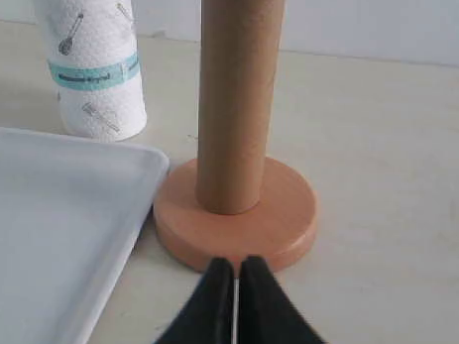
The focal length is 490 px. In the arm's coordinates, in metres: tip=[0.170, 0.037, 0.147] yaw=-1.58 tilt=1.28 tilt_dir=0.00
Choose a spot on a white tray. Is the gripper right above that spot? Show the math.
White tray: at (14, 242)
Where the gripper would land: below the image
Gap right in the image ≈ -0.161 m
Gap up in the image ≈ 0.174 m
Image right, in the arm's axes = (cos(yaw), sin(yaw)) = (cos(-1.58), sin(-1.58)) = (-0.009, -1.000)
Image up, in the arm's axes = (-sin(yaw), cos(yaw)) = (1.000, -0.009)
Move = gap right * image right + gap up * image up = -0.161 * (-0.009, -1.000) + 0.174 * (1.000, -0.009) = (0.175, 0.159) m
New position = tip + move = (0.170, 0.037) + (0.175, 0.159) = (0.345, 0.196) m
Length of the move = sqrt(0.175^2 + 0.159^2) = 0.236 m
Lined up (within 0.02 m)? 0.236 >= 0.02, so no
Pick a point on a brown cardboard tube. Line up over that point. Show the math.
Brown cardboard tube: at (237, 72)
Where the gripper would land: below the image
Gap right in the image ≈ -0.001 m
Gap up in the image ≈ 0.195 m
Image right, in the arm's axes = (cos(yaw), sin(yaw)) = (cos(-1.58), sin(-1.58)) = (-0.009, -1.000)
Image up, in the arm's axes = (-sin(yaw), cos(yaw)) = (1.000, -0.009)
Move = gap right * image right + gap up * image up = -0.001 * (-0.009, -1.000) + 0.195 * (1.000, -0.009) = (0.195, -0.001) m
New position = tip + move = (0.170, 0.037) + (0.195, -0.001) = (0.365, 0.036) m
Length of the move = sqrt(0.195^2 + (-0.001)^2) = 0.195 m
Lined up before the move (within 0.02 m)? 0.195 >= 0.02, so no
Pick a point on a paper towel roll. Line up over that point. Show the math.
Paper towel roll: at (88, 39)
Where the gripper would land: below the image
Gap right in the image ≈ -0.124 m
Gap up in the image ≈ 0.310 m
Image right, in the arm's axes = (cos(yaw), sin(yaw)) = (cos(-1.58), sin(-1.58)) = (-0.009, -1.000)
Image up, in the arm's axes = (-sin(yaw), cos(yaw)) = (1.000, -0.009)
Move = gap right * image right + gap up * image up = -0.124 * (-0.009, -1.000) + 0.310 * (1.000, -0.009) = (0.311, 0.121) m
New position = tip + move = (0.170, 0.037) + (0.311, 0.121) = (0.481, 0.158) m
Length of the move = sqrt(0.311^2 + 0.121^2) = 0.334 m
Lined up before the move (within 0.02 m)? 0.334 >= 0.02, so no
